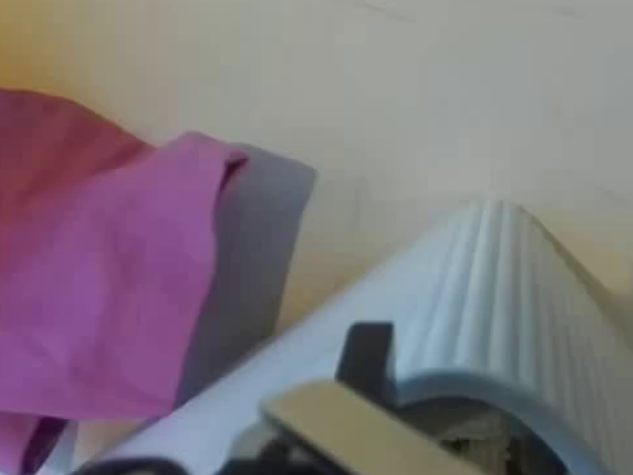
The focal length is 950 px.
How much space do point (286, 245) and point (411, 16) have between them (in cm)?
9.0

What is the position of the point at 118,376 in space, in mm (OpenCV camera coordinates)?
(-60, 43, 311)

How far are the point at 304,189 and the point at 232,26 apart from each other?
0.058m

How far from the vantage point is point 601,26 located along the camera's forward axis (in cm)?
29.0

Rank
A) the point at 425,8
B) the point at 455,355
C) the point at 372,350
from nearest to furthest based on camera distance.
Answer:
the point at 372,350 < the point at 455,355 < the point at 425,8

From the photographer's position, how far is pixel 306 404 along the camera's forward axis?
0.119m

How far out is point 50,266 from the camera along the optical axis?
319 mm

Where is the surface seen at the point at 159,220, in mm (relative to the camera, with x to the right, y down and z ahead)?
(-46, -5, 297)

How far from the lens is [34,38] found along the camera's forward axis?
1.100 feet

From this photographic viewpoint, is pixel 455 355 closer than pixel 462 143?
Yes

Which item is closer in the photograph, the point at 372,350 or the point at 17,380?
the point at 372,350

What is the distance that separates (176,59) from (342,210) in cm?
7.4

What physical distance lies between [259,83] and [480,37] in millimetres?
75

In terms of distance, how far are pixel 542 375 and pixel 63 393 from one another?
188 millimetres

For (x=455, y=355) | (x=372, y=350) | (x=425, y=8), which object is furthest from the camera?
(x=425, y=8)

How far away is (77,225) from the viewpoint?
0.317 metres

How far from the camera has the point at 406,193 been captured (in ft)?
1.055

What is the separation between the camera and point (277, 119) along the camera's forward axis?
1.065 ft

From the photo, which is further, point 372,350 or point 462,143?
point 462,143

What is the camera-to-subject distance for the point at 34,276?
0.323m

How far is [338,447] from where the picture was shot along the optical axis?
10.8cm

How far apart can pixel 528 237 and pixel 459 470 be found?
0.620ft

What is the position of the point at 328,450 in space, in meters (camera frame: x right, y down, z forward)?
(0.002, 0.024, 0.109)
